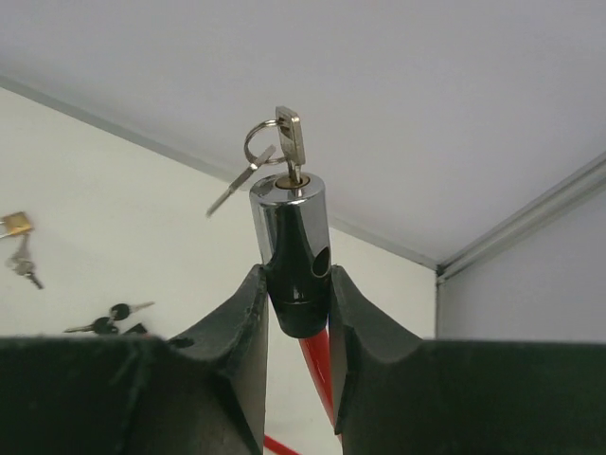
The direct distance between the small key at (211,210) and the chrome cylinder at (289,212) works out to 50.3 centimetres.
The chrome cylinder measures 2.3 centimetres across.
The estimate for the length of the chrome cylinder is 6.3 centimetres.
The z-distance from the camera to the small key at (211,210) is 59.5 centimetres.
